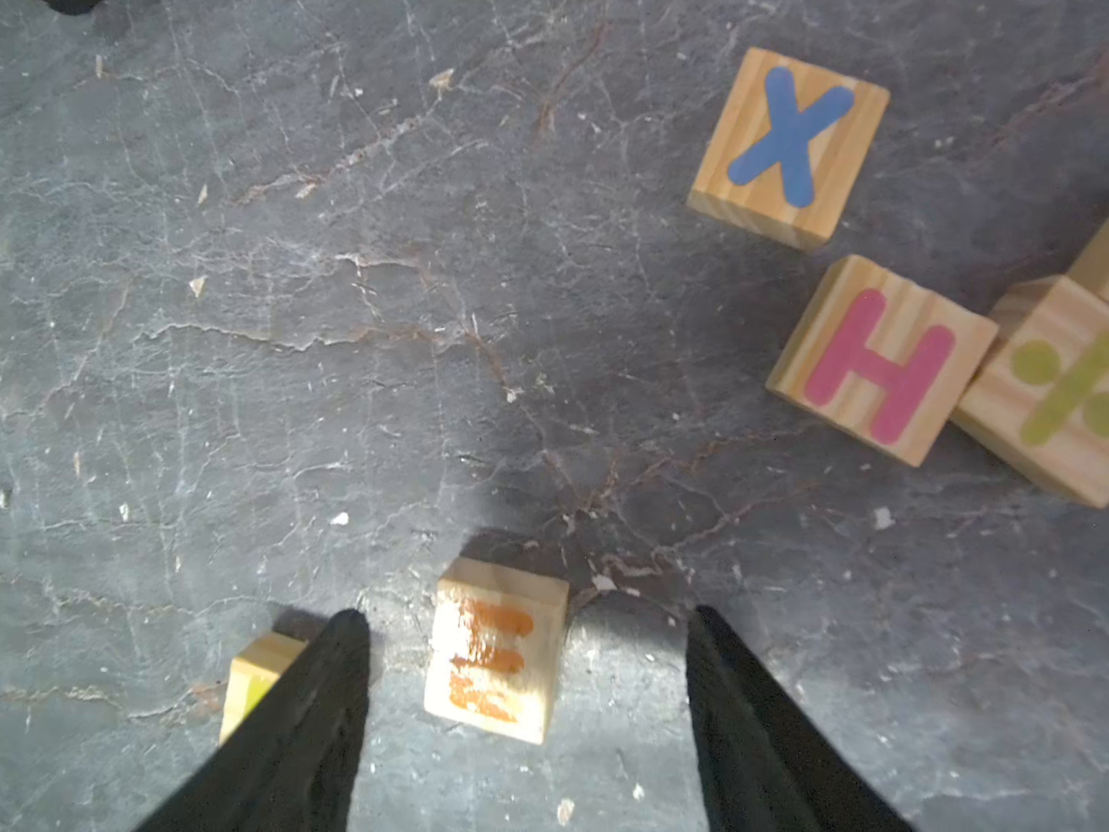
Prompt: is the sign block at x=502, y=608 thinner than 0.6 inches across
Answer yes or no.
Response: No

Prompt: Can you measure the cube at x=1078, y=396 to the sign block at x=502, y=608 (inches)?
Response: 4.8 inches

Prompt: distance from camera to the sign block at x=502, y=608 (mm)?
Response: 119 millimetres

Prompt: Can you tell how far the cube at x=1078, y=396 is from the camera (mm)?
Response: 98 millimetres

